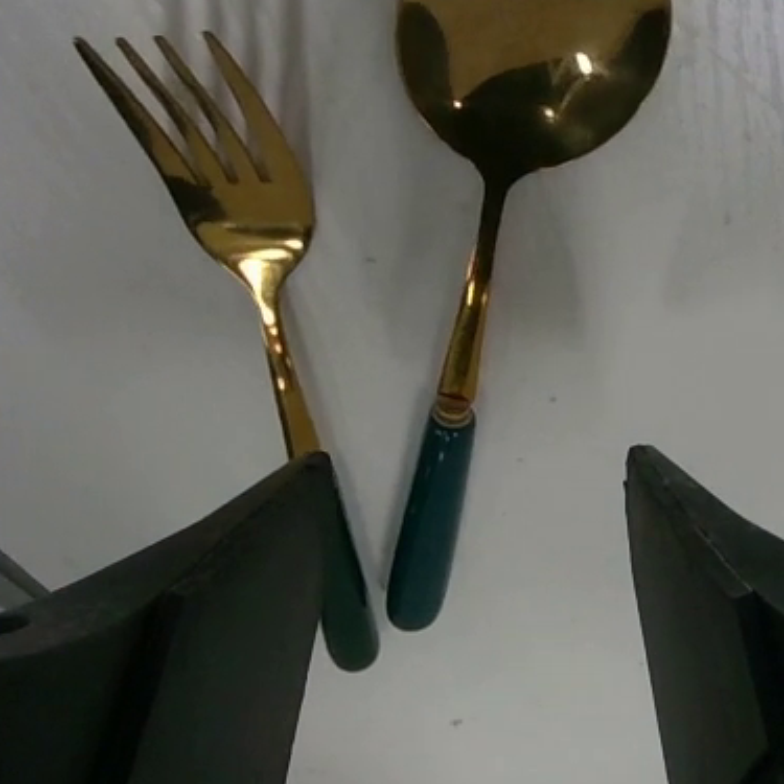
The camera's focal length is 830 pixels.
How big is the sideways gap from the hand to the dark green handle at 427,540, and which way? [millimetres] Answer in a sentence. Relative to the jaws, the side-to-side position of the dark green handle at 427,540 is 14 mm left.
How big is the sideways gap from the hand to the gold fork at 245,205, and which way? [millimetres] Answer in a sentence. Relative to the jaws, the side-to-side position of the gold fork at 245,205 is 41 mm left.
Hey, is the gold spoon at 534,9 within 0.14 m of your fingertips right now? yes
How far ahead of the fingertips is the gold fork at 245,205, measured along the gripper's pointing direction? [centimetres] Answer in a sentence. Depth-wise, along the approach, the gold fork at 245,205 lies in front of the fingers by 3.3 cm.
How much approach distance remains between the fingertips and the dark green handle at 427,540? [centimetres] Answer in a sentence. Along where the gripper points, the separation between its tips and the dark green handle at 427,540 is 1.5 cm.
